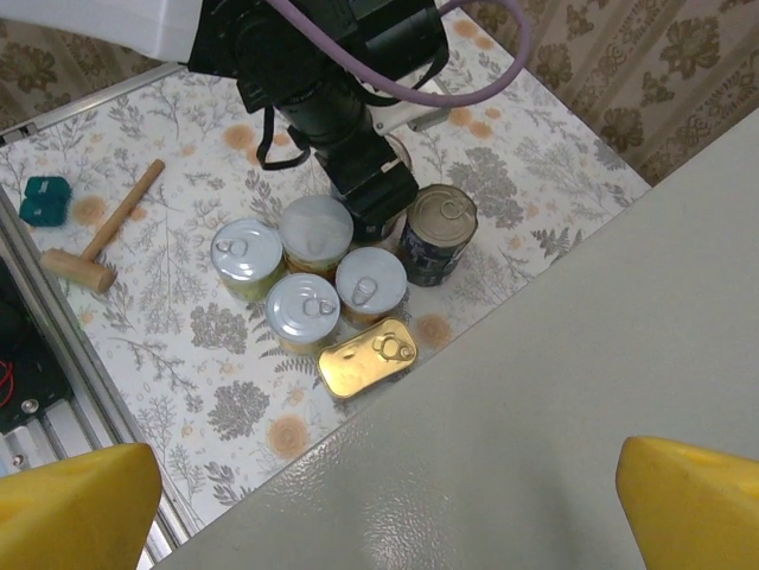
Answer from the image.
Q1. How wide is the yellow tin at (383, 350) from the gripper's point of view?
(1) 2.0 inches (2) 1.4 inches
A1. 1

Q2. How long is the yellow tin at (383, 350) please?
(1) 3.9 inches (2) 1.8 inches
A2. 1

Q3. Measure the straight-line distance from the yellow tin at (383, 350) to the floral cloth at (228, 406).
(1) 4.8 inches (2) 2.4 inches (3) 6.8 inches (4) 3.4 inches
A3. 3

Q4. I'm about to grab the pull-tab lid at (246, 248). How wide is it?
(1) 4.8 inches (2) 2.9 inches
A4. 2

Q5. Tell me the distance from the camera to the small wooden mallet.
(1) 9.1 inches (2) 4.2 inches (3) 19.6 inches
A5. 3

